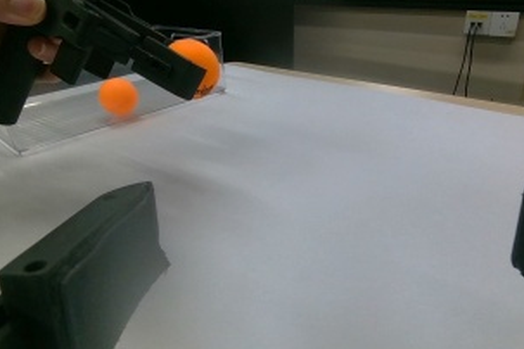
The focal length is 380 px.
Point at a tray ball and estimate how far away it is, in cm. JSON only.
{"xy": [118, 95], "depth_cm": 38.8}
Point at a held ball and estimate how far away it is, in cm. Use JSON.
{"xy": [196, 61], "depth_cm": 24.4}
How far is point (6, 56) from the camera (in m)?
0.24
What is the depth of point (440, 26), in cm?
144.7
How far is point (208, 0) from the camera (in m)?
1.05
